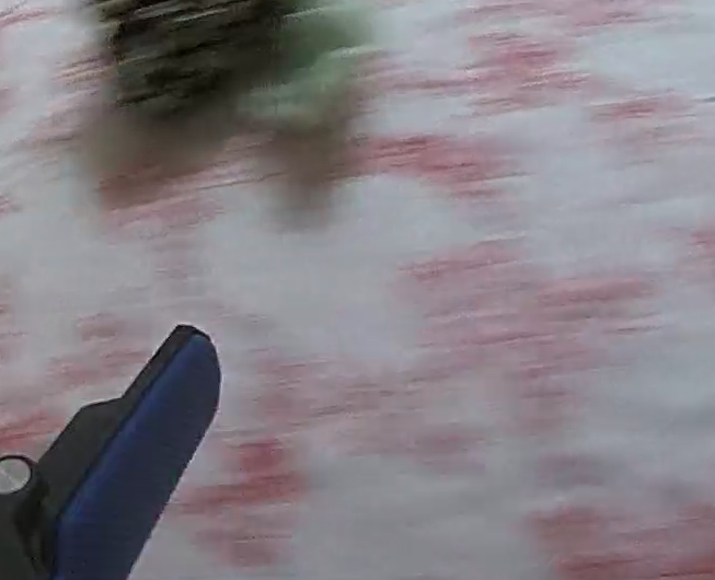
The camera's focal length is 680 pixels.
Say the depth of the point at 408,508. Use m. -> ~0.160 m
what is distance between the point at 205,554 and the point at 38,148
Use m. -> ~0.169 m
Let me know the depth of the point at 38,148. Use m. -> ~0.246 m
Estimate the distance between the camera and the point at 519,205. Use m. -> ~0.190 m
